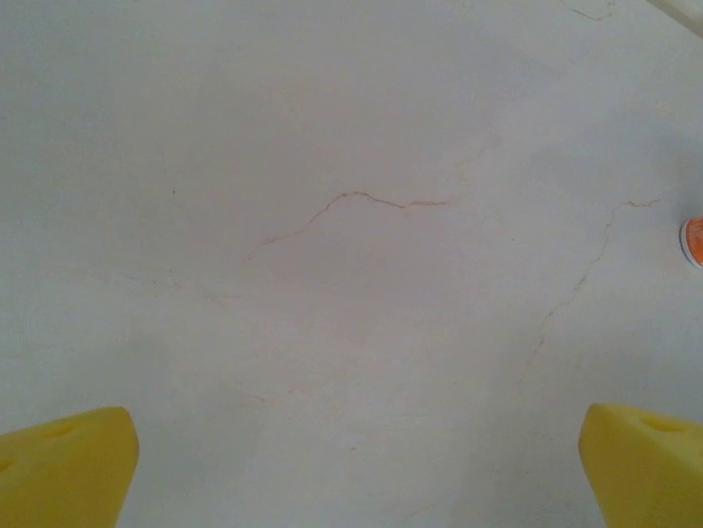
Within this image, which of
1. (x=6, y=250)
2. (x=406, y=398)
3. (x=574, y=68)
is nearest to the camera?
(x=6, y=250)

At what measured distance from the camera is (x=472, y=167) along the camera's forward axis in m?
0.284

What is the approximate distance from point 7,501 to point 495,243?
0.860ft

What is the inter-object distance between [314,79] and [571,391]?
0.812 ft

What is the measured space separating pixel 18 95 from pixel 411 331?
0.208 metres

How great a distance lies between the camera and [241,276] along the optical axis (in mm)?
205

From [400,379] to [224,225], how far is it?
118 mm

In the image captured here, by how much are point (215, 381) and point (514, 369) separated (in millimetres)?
175

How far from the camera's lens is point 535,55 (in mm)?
336

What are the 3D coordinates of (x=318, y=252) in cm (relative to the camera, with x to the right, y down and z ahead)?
(-1.7, -0.6, 22.5)

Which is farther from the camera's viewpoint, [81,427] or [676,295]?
[676,295]

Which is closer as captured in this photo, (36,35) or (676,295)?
(36,35)

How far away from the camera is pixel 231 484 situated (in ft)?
0.610

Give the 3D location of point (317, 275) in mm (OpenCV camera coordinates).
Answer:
(-17, 6, 222)

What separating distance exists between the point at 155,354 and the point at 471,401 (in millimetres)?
167

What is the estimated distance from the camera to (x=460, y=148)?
0.927ft

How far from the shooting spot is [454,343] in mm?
251

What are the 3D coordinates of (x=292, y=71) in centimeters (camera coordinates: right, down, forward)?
(-3.2, -10.4, 23.9)

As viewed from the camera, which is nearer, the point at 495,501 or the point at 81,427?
the point at 81,427

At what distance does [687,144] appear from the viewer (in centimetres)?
41.2

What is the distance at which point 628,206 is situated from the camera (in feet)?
1.154

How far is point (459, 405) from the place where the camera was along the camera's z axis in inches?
9.62

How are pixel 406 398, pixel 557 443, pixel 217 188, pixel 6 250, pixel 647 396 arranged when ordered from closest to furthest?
pixel 6 250 → pixel 217 188 → pixel 406 398 → pixel 557 443 → pixel 647 396
